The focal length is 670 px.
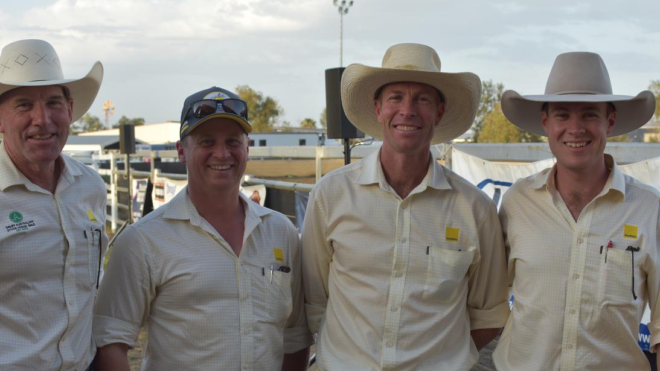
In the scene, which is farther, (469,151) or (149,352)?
(469,151)

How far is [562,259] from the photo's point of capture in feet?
8.71

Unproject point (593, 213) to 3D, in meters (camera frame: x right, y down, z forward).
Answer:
(1.04, 0.11, 2.68)

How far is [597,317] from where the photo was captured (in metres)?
2.59

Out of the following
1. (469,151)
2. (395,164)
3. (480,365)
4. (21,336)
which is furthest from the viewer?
(469,151)

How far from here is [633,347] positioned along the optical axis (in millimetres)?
2617

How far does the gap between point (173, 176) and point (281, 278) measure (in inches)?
376

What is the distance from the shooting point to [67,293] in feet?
8.00

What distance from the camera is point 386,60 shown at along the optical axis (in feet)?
9.75

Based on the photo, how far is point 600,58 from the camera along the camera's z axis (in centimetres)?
296

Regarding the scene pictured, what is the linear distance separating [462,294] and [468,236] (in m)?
0.24

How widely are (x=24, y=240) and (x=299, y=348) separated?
120 centimetres

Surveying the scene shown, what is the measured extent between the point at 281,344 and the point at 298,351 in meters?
0.29

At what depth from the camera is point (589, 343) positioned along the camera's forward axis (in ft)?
8.49

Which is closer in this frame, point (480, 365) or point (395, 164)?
point (395, 164)

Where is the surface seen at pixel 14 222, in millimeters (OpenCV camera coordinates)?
(-1114, 132, 2354)

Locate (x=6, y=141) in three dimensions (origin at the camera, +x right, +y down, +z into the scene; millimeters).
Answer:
(-1209, -165, 2500)

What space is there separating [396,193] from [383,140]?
1.13ft

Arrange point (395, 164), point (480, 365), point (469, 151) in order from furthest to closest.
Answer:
point (469, 151)
point (480, 365)
point (395, 164)

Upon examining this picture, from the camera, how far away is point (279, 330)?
8.79 feet

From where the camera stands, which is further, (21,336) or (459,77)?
(459,77)

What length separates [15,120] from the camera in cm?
249

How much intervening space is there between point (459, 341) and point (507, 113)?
115cm
